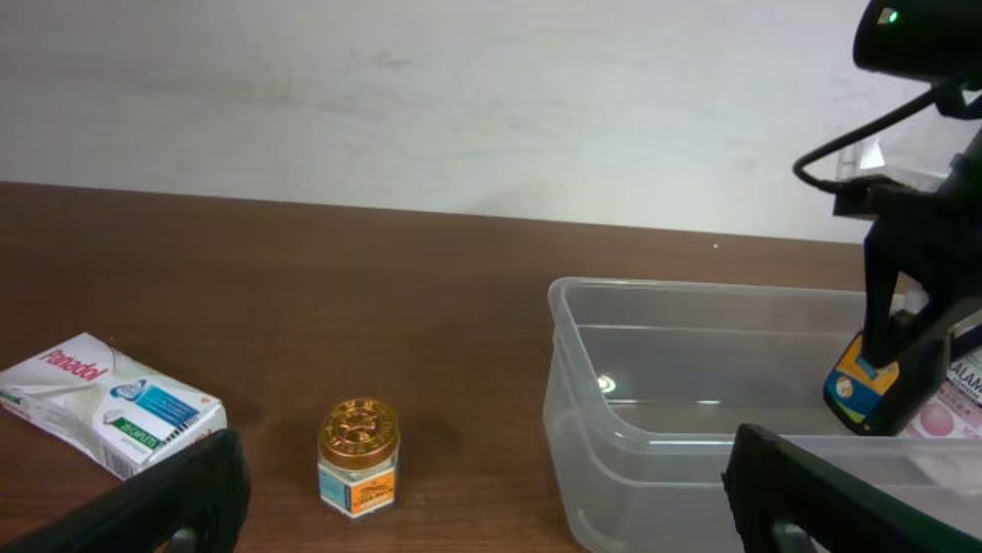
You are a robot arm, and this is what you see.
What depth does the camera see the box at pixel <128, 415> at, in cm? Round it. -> Depth: 26 cm.
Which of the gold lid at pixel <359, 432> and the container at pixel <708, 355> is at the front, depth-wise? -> That's the gold lid.
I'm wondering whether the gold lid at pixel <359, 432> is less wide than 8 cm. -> Yep
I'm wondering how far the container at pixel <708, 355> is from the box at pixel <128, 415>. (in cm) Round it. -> About 35 cm apart.
